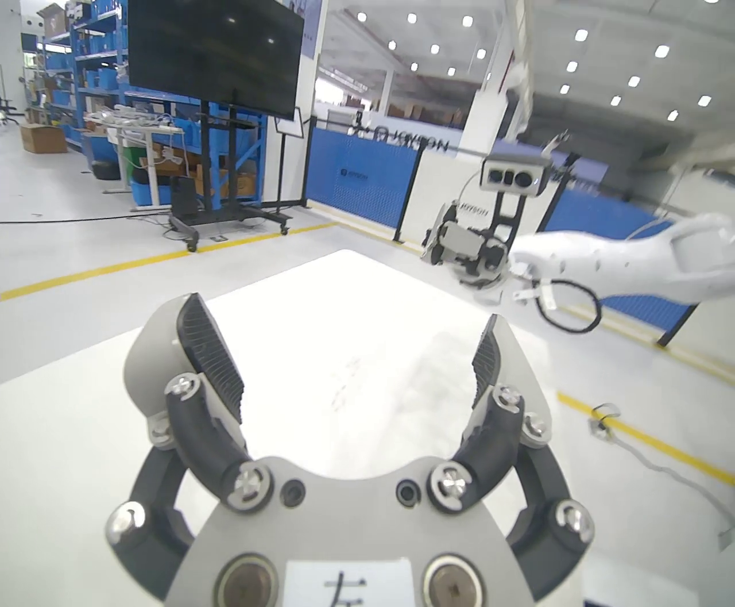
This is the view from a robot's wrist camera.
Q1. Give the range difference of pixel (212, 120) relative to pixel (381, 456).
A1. ~1.82 metres

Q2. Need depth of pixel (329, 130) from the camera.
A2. ~3.37 metres

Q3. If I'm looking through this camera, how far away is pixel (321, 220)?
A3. ~3.46 metres

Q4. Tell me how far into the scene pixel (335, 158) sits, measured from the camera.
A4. ~3.46 metres

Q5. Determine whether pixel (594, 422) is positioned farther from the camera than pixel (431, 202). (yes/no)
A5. No

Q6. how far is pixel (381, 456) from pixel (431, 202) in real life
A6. ~3.23 metres

